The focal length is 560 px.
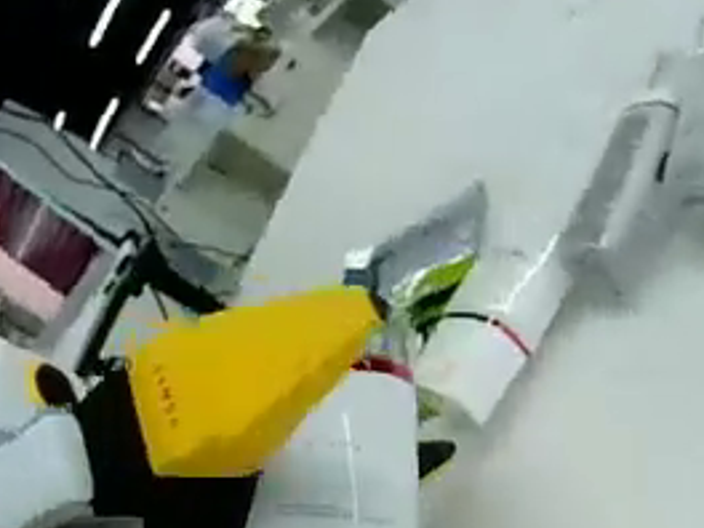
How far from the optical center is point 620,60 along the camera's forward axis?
1.003ft

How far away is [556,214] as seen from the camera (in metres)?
0.227

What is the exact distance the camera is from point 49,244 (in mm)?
617

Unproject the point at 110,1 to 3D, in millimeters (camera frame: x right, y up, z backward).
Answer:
(-2038, 2500, -4385)

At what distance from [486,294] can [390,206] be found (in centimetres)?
22.4

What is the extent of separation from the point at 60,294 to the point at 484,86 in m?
0.603

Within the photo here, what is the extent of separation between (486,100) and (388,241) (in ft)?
0.474

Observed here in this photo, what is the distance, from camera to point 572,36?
37.5 centimetres

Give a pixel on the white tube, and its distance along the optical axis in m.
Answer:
(505, 332), 0.206 m

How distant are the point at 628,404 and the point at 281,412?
14.1cm

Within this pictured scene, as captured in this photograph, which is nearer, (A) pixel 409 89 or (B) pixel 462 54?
(B) pixel 462 54

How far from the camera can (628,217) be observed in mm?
192

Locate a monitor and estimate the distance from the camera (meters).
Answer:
(12, 212), 0.589 meters

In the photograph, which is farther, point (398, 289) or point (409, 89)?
point (409, 89)

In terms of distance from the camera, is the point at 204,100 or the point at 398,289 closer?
the point at 398,289

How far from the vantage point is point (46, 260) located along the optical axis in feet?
2.122

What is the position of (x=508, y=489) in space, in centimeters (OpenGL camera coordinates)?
(5.9, -7.9, -18.8)

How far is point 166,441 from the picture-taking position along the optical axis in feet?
0.267

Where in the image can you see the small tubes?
(665, 153)

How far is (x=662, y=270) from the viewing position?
0.195 metres
